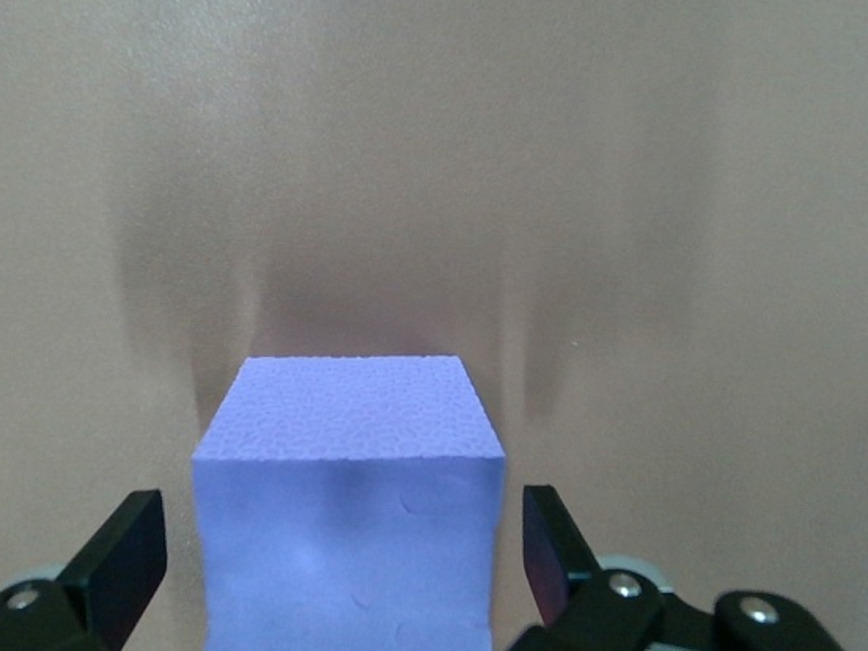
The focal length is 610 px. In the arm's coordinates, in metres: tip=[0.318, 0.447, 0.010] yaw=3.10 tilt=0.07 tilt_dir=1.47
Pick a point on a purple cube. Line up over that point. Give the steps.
Purple cube: at (346, 502)
Going straight down, the gripper lands at: (343, 497)
Gap right in the picture: about 0.003 m
Gap up in the picture: about 0.025 m
Picture right, in the arm's axes = (cos(yaw), sin(yaw)) = (cos(3.10), sin(3.10)) = (-0.999, 0.042)
Picture up, in the arm's axes = (-sin(yaw), cos(yaw)) = (-0.042, -0.999)
Move = gap right * picture right + gap up * picture up = 0.003 * (-0.999, 0.042) + 0.025 * (-0.042, -0.999) = (-0.004, -0.025) m
Goal = tip + move = (0.318, 0.447) + (-0.004, -0.025) = (0.314, 0.422) m
Length of the move = sqrt((-0.004)^2 + (-0.025)^2) = 0.025 m
Lined up before moving (within 0.02 m)? 0.025 >= 0.02, so no
